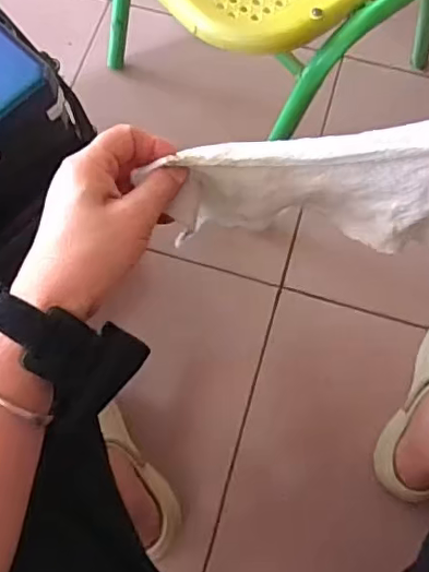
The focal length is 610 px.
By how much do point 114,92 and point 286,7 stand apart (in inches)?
18.79

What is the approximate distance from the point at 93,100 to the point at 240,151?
2.205 feet

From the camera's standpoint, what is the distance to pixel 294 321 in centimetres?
97.5

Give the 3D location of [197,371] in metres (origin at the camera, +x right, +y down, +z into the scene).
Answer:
(-0.033, 0.159, 1.177)

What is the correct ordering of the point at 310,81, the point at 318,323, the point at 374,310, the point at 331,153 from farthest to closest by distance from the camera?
1. the point at 318,323
2. the point at 374,310
3. the point at 310,81
4. the point at 331,153

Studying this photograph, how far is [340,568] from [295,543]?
0.073 meters

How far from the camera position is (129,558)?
421 millimetres

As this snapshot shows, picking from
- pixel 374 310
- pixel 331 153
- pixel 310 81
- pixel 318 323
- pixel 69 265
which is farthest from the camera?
pixel 318 323

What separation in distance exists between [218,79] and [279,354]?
0.487m

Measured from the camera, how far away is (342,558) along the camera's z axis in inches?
37.29

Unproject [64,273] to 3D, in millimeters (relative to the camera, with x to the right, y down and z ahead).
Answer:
(-80, -7, 331)

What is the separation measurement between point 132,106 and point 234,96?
18.9 cm

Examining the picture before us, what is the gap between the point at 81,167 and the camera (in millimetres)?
353

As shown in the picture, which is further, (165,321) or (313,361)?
(165,321)

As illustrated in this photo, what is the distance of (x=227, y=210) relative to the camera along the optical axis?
1.415 ft

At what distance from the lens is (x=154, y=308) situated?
1.135 metres

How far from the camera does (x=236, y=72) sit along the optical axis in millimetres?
1048

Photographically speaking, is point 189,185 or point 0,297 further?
point 189,185

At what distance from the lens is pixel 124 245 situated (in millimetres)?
347

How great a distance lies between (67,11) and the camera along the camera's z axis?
38.97 inches

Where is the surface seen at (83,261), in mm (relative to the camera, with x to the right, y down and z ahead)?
(-71, -14, 334)

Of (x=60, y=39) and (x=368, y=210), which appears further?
(x=60, y=39)

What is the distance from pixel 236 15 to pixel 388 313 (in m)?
0.474
